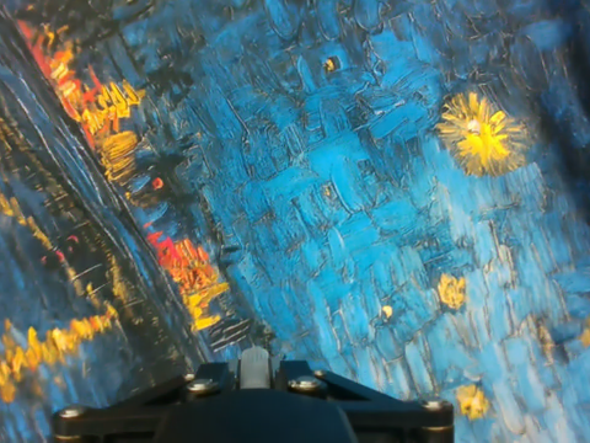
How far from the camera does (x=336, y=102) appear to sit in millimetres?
395

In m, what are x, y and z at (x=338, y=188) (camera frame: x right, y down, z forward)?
(0.031, -0.024, 0.403)

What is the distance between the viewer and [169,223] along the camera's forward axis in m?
0.41

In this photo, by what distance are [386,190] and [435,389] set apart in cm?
15.0

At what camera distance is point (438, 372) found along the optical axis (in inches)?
16.28

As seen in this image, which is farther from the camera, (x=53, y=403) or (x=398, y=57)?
(x=53, y=403)

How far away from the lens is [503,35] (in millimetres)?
391

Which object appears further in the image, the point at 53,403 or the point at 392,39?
the point at 53,403

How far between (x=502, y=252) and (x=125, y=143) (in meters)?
0.28

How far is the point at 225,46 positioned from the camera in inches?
15.56

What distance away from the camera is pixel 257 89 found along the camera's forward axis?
398 millimetres

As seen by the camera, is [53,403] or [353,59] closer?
[353,59]

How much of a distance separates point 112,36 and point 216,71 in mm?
80

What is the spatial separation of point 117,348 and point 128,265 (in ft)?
0.21

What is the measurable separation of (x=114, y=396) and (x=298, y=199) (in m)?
0.20

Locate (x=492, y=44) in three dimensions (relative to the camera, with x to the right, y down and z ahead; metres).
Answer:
(0.136, -0.122, 0.392)

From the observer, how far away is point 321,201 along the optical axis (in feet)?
1.33

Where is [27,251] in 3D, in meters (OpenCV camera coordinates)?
(-0.202, 0.023, 0.411)

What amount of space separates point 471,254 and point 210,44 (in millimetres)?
239

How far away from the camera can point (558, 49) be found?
0.39 meters

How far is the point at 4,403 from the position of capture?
42.1 cm
